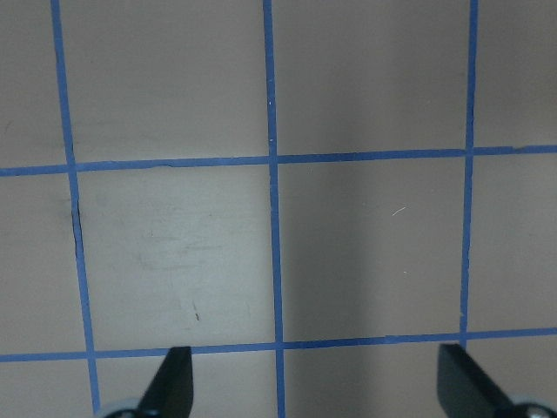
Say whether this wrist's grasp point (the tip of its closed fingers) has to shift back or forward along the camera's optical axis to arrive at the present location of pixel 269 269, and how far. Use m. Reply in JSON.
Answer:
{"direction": "forward", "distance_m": 0.344}

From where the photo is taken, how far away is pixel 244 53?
468 mm

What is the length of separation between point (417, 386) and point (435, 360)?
0.138 ft

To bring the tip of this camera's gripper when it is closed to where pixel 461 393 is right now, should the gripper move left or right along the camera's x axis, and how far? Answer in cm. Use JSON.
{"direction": "right", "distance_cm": 4.4}

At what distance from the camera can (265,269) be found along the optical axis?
50.5cm

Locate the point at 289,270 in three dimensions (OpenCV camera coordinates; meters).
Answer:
(0.009, 0.078, 0.506)

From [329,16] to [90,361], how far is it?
0.517 m

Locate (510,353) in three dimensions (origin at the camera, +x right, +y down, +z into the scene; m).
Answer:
(0.302, 0.193, 0.531)

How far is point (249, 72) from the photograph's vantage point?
0.471 m

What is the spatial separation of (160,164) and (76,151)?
100 millimetres

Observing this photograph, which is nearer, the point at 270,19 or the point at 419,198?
the point at 270,19

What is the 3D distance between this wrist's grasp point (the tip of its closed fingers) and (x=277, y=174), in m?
0.344

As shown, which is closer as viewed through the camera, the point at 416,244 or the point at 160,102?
the point at 160,102

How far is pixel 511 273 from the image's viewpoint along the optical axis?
51.6 centimetres

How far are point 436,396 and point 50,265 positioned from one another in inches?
20.65

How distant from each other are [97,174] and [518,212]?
0.520 meters

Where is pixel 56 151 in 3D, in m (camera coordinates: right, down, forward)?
(-0.268, -0.068, 0.476)

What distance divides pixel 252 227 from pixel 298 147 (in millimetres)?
112

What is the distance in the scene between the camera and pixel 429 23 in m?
0.471

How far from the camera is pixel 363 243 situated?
50.4cm

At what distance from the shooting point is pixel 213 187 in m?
0.488

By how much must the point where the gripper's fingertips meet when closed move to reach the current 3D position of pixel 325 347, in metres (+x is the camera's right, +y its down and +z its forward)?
(0.045, 0.121, 0.361)

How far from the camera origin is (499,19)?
47.3 centimetres

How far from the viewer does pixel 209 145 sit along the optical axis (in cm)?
48.1
